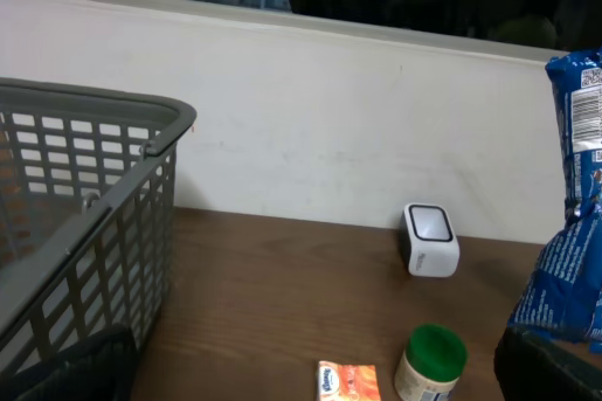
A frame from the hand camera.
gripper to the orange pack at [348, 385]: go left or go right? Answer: right
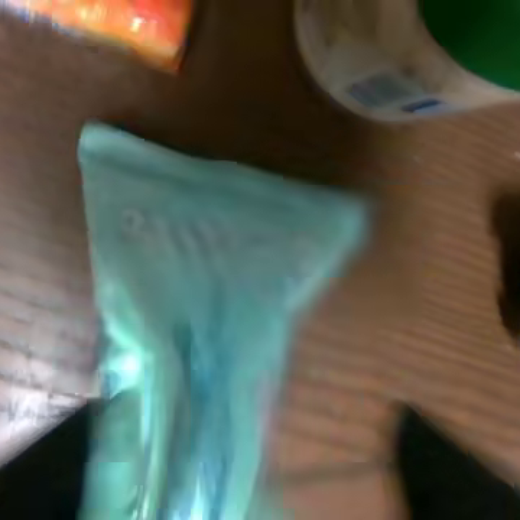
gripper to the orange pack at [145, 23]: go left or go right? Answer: left
